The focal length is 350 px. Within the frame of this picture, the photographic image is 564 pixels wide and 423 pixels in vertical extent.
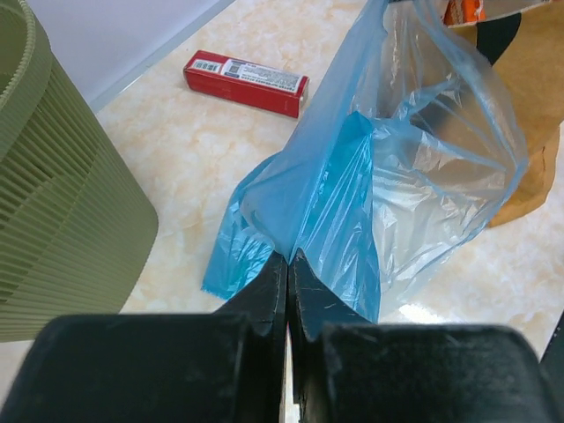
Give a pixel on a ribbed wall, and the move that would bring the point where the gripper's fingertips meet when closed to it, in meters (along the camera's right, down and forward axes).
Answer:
(62, 194), offset (-0.165, -0.032, 0.100)

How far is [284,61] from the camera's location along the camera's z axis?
58.6 centimetres

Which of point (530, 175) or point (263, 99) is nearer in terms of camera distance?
point (530, 175)

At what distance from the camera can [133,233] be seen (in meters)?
0.39

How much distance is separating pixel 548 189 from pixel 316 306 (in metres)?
0.50

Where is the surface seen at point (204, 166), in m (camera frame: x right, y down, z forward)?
(-0.120, -0.066, 0.507)

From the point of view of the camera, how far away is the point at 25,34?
0.791ft

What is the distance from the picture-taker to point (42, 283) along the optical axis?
0.26 metres

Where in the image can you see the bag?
[388, 185]

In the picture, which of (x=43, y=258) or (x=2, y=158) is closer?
(x=2, y=158)

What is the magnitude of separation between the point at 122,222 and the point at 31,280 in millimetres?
115

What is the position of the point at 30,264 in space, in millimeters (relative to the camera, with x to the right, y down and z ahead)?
(-181, 37, 241)

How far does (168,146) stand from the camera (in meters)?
0.52

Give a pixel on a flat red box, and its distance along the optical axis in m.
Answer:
(247, 81), 0.508 m

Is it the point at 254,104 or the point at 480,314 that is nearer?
the point at 480,314

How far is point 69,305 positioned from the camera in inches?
12.29

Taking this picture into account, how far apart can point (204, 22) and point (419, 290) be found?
57.8cm

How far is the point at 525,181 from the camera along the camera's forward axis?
417 millimetres

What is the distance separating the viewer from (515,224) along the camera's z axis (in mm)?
483

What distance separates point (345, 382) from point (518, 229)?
1.811 feet
